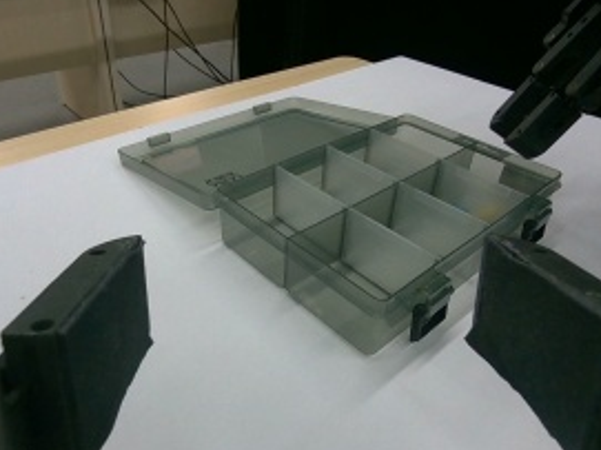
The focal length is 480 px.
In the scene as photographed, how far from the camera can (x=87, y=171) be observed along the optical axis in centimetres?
37.7

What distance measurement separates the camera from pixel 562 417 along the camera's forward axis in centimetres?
7.9

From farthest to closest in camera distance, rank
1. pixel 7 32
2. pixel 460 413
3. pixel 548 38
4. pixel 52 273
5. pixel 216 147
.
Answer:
pixel 7 32 > pixel 216 147 > pixel 548 38 > pixel 52 273 > pixel 460 413

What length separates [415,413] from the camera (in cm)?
22.2

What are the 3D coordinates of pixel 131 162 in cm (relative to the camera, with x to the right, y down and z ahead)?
(-13.2, -4.9, 37.1)

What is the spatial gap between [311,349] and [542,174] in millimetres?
205

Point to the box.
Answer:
[382, 213]

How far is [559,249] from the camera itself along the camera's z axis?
33.4 cm

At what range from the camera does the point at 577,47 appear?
30.7 centimetres

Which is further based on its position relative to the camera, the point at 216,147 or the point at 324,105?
the point at 324,105

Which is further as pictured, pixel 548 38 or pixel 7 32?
pixel 7 32

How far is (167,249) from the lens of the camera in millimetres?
306

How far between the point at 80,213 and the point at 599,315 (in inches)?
12.85

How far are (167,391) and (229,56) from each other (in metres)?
2.254

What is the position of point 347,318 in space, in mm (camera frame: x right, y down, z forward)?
(23, 47, 245)

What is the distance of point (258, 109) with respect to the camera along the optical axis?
48.6 cm

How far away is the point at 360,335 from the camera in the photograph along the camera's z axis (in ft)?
0.793

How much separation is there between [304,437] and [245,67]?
1.566 metres
